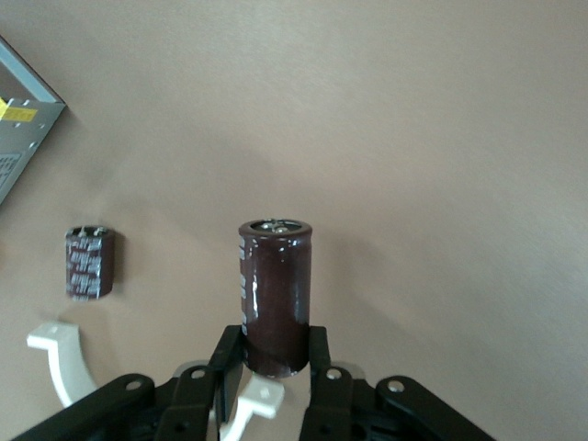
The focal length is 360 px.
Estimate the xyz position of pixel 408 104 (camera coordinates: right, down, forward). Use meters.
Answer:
(0.063, -0.068, 0.201)

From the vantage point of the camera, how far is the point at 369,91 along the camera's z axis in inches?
8.03

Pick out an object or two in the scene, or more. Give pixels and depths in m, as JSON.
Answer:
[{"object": "dark brown cylindrical capacitor", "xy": [276, 288], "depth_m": 0.143}, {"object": "smaller capacitor", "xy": [88, 264], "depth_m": 0.243}]

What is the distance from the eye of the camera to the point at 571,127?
188 mm

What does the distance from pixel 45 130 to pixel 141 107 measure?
0.249ft

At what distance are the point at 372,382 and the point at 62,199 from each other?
261 millimetres

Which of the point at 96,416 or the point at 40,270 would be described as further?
the point at 40,270

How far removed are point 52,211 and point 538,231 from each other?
1.084 ft

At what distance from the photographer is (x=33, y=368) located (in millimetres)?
309

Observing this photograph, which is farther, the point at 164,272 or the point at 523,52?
the point at 164,272

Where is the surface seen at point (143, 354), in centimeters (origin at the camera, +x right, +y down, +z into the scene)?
(-12.1, 10.3, 28.0)

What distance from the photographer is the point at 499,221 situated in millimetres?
206

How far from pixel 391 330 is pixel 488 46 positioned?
0.175 meters

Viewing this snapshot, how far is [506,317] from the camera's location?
0.711ft

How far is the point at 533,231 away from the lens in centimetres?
20.3

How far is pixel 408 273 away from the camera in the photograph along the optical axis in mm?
223

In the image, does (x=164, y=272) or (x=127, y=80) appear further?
(x=164, y=272)

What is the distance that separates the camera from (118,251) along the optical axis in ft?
0.864
